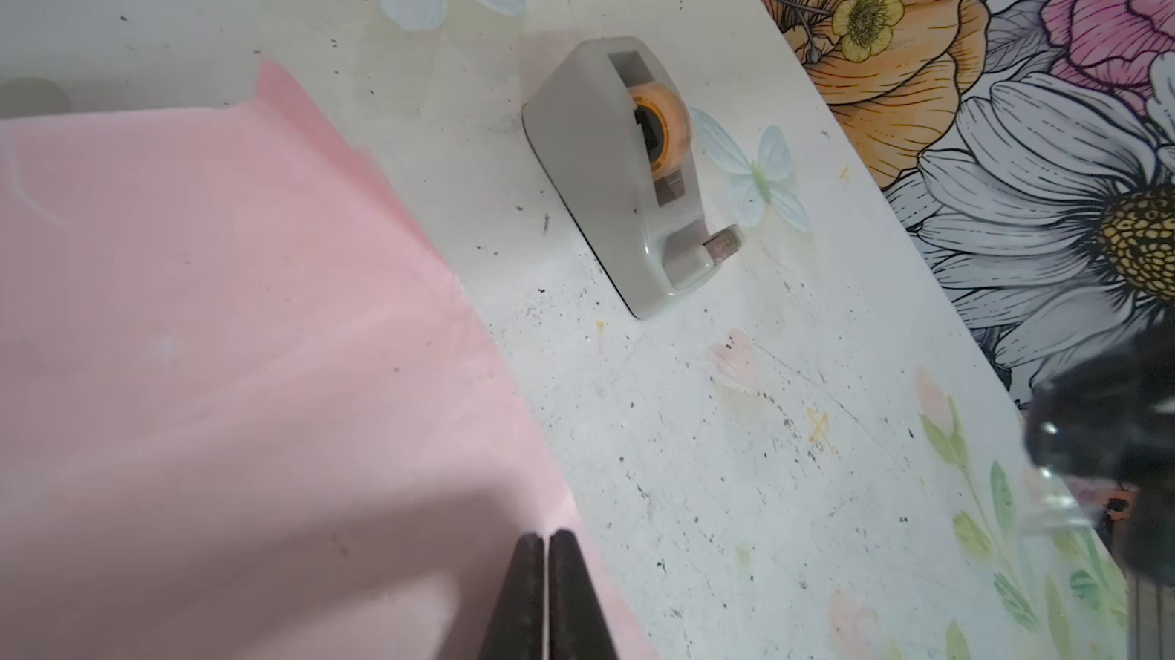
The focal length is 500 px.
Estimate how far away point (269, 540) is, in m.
0.076
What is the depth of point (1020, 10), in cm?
39.8
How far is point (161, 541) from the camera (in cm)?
7.0
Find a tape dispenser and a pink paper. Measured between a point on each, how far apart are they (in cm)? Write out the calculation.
Tape dispenser: at (607, 115), depth: about 21.6 cm
Pink paper: at (206, 474), depth: about 7.5 cm
Gap in the image plane: about 12.1 cm
Depth gap = 21.6 - 7.5 = 14.1 cm
Distance = sqrt(gap in the image plane^2 + depth gap^2) = sqrt(12.1^2 + 14.1^2) = 18.6 cm
